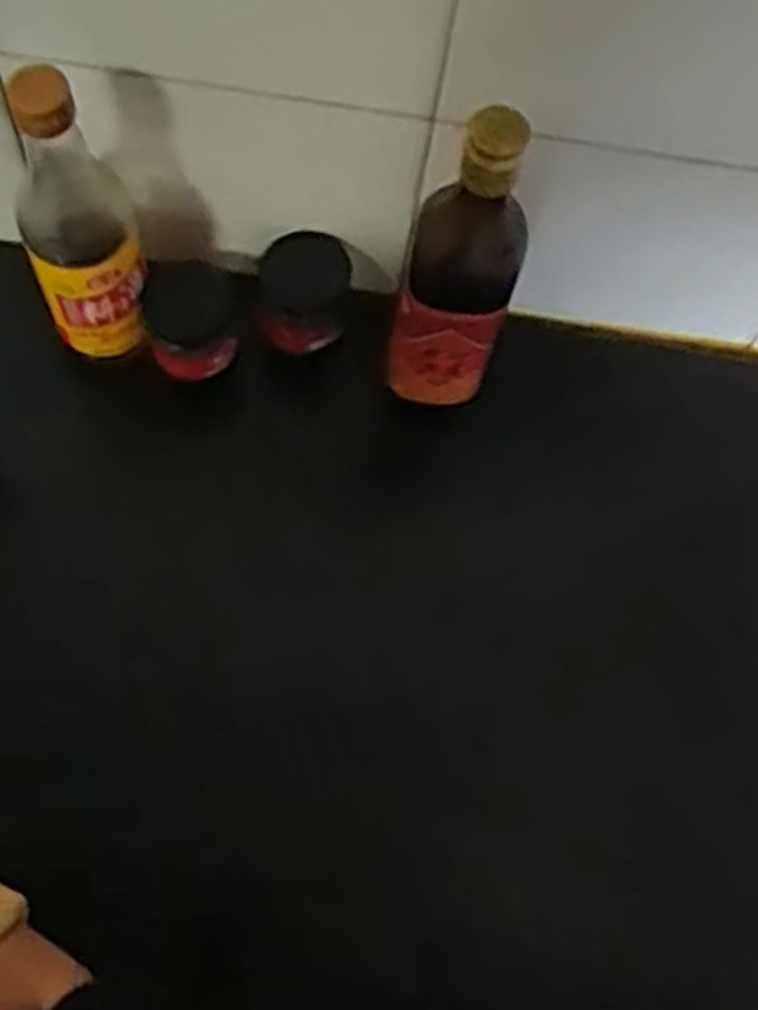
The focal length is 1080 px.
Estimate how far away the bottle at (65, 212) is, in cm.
64.0
